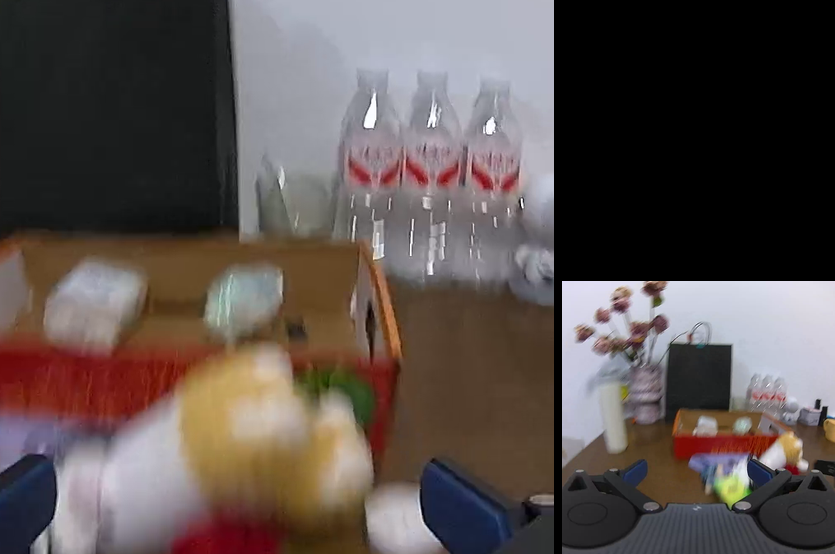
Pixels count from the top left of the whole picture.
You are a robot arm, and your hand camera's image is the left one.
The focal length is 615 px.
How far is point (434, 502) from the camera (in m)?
0.123
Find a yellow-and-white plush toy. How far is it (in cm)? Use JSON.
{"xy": [239, 459], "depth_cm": 23.4}
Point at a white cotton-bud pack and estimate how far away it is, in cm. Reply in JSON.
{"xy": [96, 300], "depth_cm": 48.2}
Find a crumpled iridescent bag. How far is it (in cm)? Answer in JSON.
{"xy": [242, 292], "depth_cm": 48.5}
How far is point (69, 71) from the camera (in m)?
0.542
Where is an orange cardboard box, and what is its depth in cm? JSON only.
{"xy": [148, 376], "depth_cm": 33.7}
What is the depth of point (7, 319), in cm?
53.0
